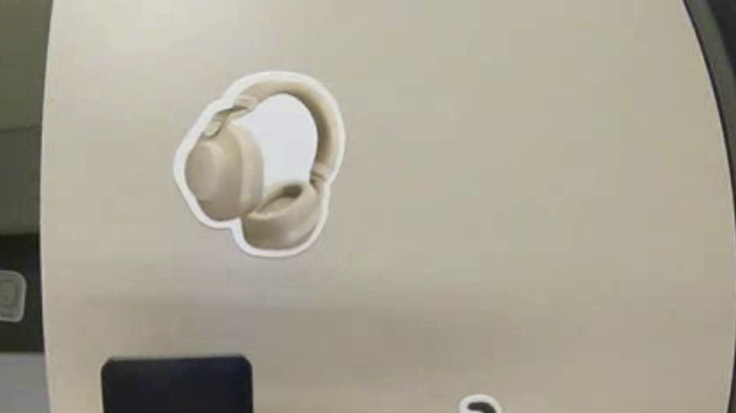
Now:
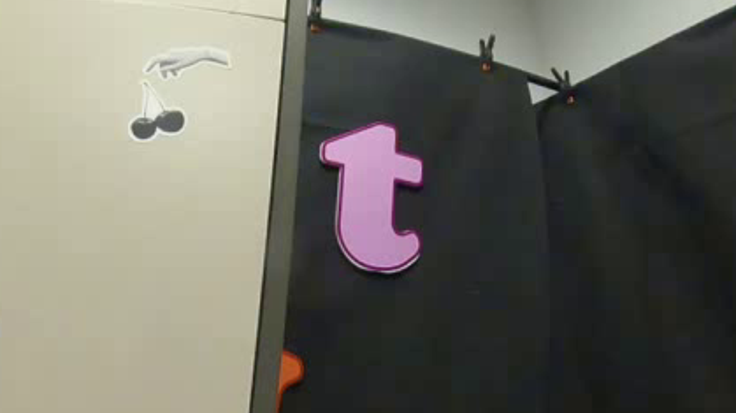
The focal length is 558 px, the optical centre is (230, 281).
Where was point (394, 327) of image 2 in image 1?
hidden
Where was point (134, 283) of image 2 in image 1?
[582, 74]
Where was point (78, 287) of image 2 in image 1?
[500, 79]
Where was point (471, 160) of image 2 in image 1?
hidden
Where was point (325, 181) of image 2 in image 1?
hidden
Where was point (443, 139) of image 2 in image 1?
out of view
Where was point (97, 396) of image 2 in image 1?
[578, 285]
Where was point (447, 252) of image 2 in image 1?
hidden
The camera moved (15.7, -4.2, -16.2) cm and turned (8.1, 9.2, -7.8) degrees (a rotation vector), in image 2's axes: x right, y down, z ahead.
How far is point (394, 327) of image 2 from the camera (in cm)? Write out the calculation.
Same point in image 1: hidden, so can't triangulate
Depth by eye ≈ 77.0 cm
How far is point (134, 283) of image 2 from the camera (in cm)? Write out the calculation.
Same point in image 1: (582, 74)
Lens distortion: too large to triangulate
Depth by eye ≈ 33.4 cm
